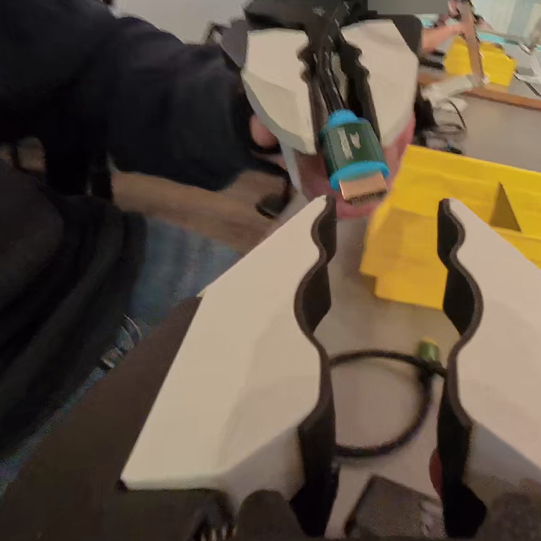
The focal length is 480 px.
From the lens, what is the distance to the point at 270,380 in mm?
79

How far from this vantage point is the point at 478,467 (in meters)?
0.067

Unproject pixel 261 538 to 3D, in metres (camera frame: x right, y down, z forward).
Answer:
(0.000, 0.030, 0.056)

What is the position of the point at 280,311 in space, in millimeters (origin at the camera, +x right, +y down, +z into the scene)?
(3, 8, 93)

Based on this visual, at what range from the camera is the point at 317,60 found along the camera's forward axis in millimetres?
200

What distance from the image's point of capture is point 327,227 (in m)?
0.120

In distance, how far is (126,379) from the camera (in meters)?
0.085

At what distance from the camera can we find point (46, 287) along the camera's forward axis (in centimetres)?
36.6

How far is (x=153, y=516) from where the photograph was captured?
0.213ft

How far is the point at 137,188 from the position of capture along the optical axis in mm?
2324

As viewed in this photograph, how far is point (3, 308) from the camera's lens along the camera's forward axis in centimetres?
32.6
